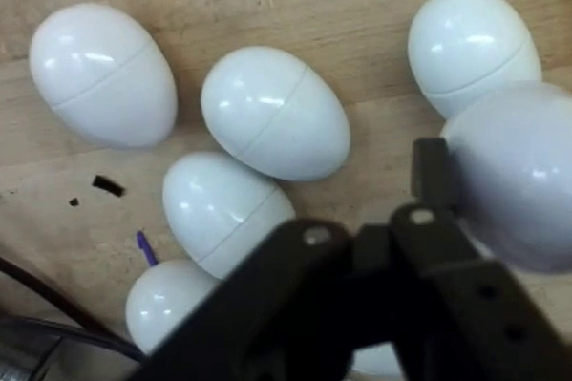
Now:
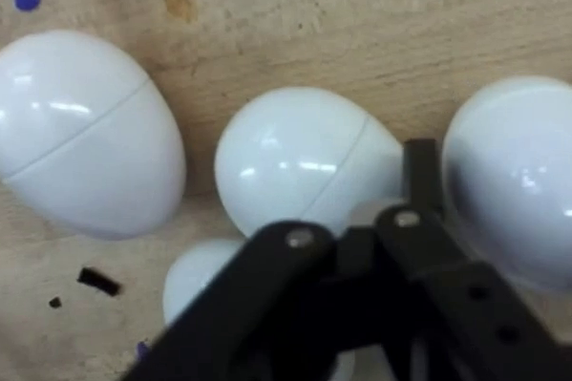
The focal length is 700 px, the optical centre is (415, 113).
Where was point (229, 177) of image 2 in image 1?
[211, 108]
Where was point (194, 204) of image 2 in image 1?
[182, 129]
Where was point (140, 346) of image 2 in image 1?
[139, 233]
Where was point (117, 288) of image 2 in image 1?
[122, 191]
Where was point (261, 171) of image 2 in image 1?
[233, 103]
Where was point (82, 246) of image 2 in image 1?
[96, 159]
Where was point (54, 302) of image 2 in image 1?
[73, 201]
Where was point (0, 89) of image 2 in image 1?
[50, 44]
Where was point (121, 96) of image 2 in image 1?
[134, 51]
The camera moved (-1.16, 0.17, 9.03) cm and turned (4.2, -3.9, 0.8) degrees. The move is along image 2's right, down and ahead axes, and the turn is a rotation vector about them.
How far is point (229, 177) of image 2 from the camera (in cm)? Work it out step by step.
In image 1: (211, 108)
Lens distortion: small
Without the rotation = (211, 108) rotated by (-4.2, 3.9, -0.8) degrees = (262, 162)
Parallax in x = 262 - 229 = 33 px
Pixels from centre = 262 - 415 = -153 px
Depth = (focal length * move right - pixels from centre * move ahead) / parallax = (700 * (-1.16) - (-153) * 9.03) / 33 = (-812 - (-1381.59)) / 33 = 569.59 / 33 = 17.3 cm
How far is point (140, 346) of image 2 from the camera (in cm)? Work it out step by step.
In image 1: (139, 233)
Lens distortion: small
Without the rotation = (139, 233) rotated by (-4.2, 3.9, -0.8) degrees = (191, 287)
Parallax in y = 287 - 346 = -59 px
Pixels from centre = 287 - 113 = 174 px
Depth = (focal length * move down - pixels from centre * move ahead) / parallax = (700 * 0.17 - 174 * 9.03) / (-59) = (119 - 1571.22) / (-59) = -1452.22 / (-59) = 24.6 cm
